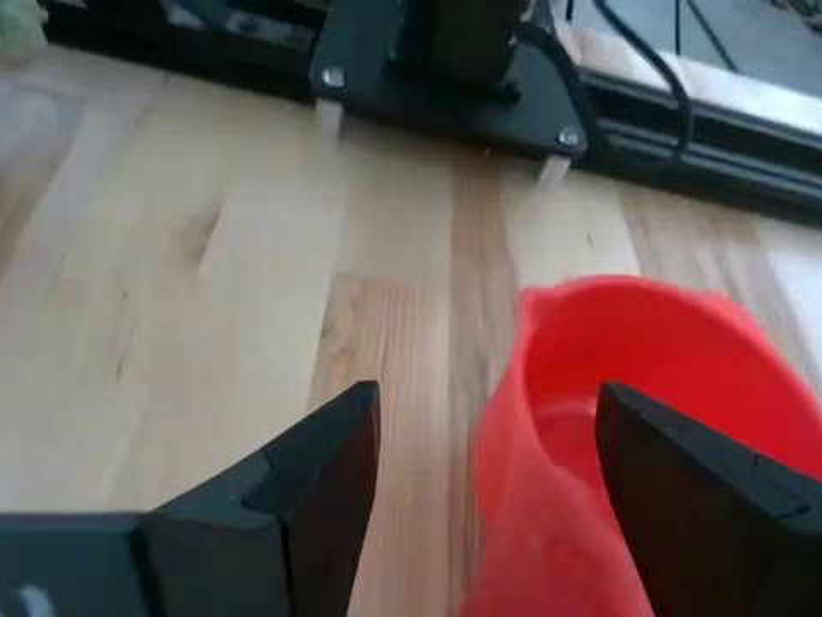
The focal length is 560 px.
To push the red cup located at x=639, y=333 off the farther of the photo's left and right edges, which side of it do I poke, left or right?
right
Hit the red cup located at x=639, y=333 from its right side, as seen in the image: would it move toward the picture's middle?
yes
